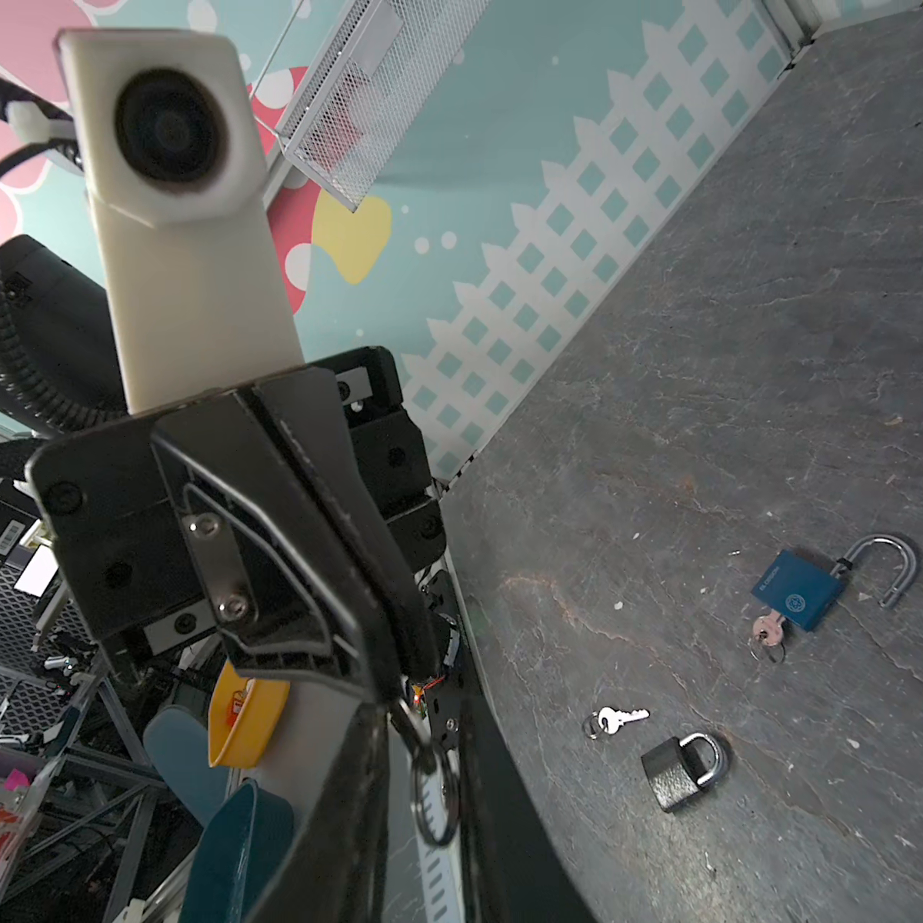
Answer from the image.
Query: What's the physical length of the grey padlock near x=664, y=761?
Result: 0.050 m.
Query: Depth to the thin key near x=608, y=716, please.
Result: The depth is 0.388 m.
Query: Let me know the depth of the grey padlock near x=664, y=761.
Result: Its depth is about 0.333 m.
